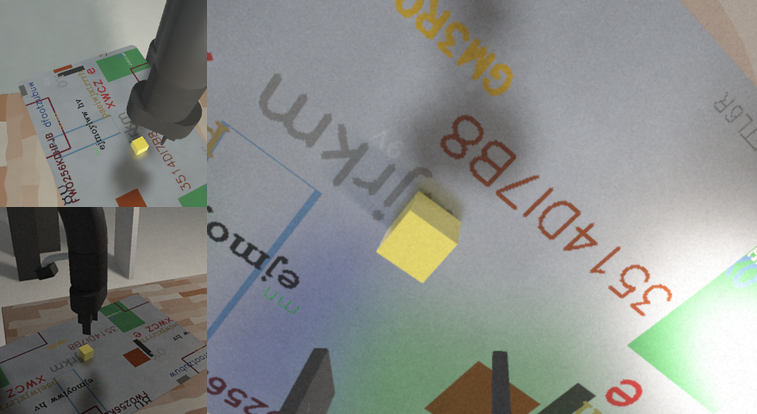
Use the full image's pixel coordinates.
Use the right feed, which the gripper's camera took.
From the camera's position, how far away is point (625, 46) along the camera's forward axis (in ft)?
0.526

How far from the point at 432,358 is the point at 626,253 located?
112 mm

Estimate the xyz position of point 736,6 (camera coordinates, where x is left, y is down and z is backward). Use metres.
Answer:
(-0.092, -0.073, -0.155)

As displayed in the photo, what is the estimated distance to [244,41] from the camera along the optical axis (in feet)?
0.536

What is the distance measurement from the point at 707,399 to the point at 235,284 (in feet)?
0.820

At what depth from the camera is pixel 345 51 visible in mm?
164

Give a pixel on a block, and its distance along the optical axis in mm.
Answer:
[419, 237], 172 mm

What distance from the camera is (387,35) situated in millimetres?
161

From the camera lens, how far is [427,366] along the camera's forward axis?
0.225m

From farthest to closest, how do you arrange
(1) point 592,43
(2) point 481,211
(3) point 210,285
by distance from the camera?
(3) point 210,285 → (2) point 481,211 → (1) point 592,43

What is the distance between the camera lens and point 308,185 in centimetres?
18.6

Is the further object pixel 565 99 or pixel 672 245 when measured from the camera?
pixel 672 245

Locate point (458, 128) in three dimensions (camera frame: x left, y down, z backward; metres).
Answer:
(0.010, -0.032, -0.174)

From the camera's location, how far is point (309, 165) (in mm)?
183

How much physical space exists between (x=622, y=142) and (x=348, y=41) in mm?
115

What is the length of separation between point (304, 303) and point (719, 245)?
198mm

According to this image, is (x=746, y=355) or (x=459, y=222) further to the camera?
(x=746, y=355)

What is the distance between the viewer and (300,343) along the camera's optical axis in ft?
0.728
